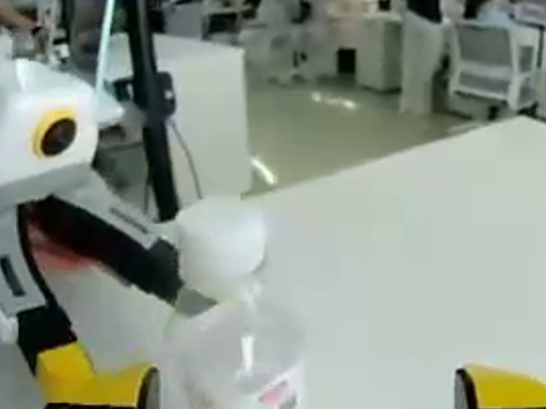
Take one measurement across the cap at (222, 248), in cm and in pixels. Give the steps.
Real size ≈ 3.0 cm
Edges: (178, 248), (265, 248)
Apparent size = 265 - 178 = 87 px
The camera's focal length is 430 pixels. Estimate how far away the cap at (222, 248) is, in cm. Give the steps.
Distance = focal length * real size / apparent size = 430 * 3.0 / 87 = 14.8 cm
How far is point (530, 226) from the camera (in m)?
0.451
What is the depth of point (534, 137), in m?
0.732
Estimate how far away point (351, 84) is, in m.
4.429
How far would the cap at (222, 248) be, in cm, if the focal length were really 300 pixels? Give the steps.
Distance = focal length * real size / apparent size = 300 * 3.0 / 87 = 10.3 cm
